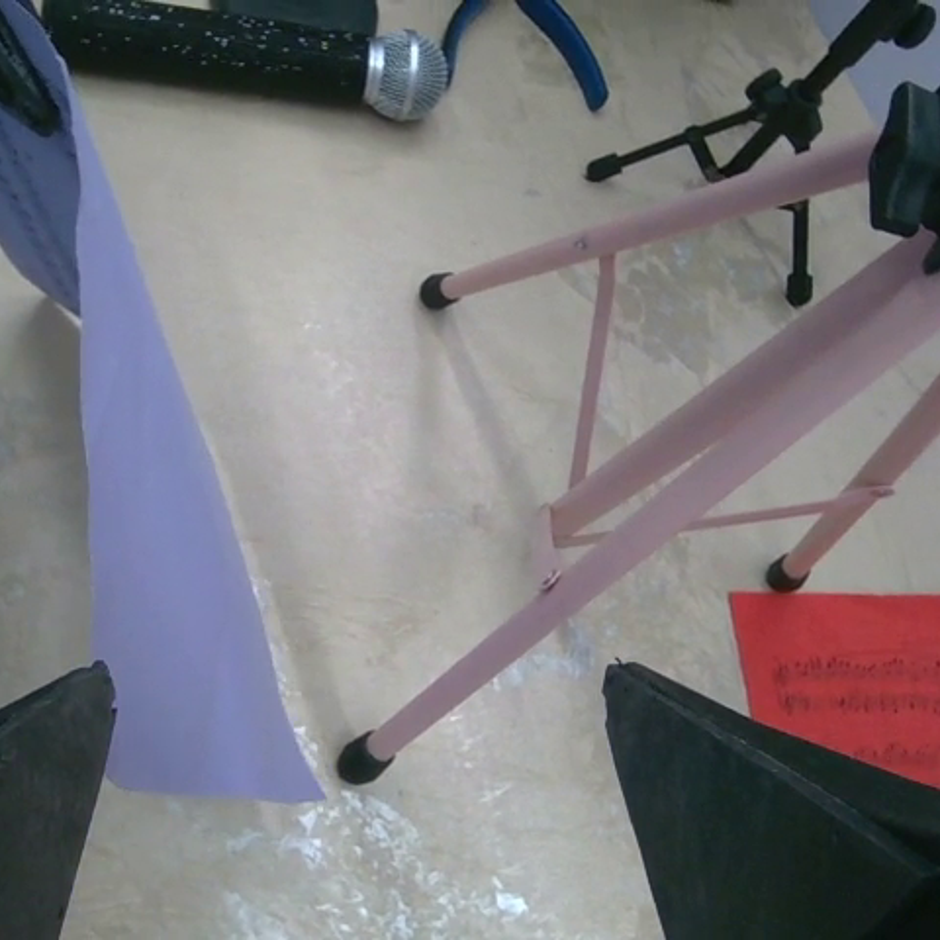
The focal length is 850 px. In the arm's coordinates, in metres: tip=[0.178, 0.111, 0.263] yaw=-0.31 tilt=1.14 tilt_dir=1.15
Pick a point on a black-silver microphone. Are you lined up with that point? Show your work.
Black-silver microphone: pixel (214, 49)
Spot straight below the gripper: (222, 775)
Error right in the image ≈ -0.031 m
Error up in the image ≈ 0.389 m
Image right, in the arm's axes = (cos(yaw), sin(yaw)) = (cos(-0.31), sin(-0.31)) = (0.952, -0.305)
Image up, in the arm's axes = (-sin(yaw), cos(yaw)) = (0.305, 0.952)
Move = error right × image right + error up × image up = -0.031 × (0.952, -0.305) + 0.389 × (0.305, 0.952) = (0.089, 0.380) m
Target = tip + move = (0.178, 0.111) + (0.089, 0.380) = (0.267, 0.491) m
Distance to move = √(0.089² + 0.380²) = 0.390 m
Lined up (within 0.02 m)? 0.390 ≥ 0.02, so no
